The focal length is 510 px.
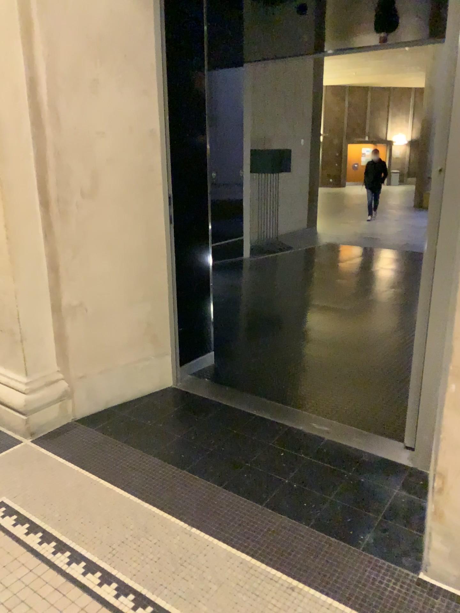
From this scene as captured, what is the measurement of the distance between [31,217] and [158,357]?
1052 millimetres

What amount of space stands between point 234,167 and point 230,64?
575mm

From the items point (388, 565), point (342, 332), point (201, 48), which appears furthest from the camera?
point (342, 332)

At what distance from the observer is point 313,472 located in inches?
86.7

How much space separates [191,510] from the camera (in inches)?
77.7

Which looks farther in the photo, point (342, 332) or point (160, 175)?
point (342, 332)

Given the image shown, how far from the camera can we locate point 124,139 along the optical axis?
252 centimetres

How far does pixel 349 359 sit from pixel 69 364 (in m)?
1.86

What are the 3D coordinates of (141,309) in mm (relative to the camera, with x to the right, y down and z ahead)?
(-481, 50, 2787)

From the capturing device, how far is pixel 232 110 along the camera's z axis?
2.98 meters

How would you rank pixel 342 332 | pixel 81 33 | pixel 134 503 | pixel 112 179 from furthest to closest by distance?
pixel 342 332 → pixel 112 179 → pixel 81 33 → pixel 134 503

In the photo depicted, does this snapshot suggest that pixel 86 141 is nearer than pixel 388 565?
No

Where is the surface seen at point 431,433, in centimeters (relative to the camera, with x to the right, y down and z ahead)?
(85, 56, 212)

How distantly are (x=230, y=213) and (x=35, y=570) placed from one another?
221cm

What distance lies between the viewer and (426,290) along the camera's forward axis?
2121 mm

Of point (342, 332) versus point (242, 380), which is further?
point (342, 332)

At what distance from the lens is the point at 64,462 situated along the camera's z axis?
2273 millimetres

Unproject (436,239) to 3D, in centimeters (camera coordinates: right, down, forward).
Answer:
(83, -24, 204)

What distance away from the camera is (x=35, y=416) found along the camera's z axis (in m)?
2.53

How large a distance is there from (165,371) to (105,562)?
136cm

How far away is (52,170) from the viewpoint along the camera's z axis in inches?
91.4

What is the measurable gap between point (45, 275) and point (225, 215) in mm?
1238

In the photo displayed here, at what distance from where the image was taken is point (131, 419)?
2656mm
